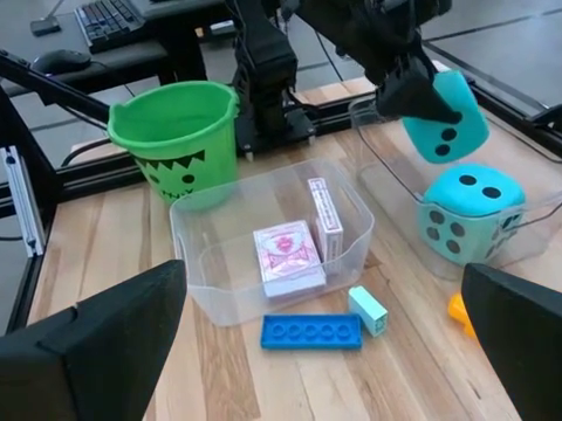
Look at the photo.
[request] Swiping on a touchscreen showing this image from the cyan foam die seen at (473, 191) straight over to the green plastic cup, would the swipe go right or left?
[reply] left
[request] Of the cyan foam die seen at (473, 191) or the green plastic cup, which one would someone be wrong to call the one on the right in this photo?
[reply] the green plastic cup
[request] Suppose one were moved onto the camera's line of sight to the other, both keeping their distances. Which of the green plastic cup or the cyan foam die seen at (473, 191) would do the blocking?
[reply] the cyan foam die
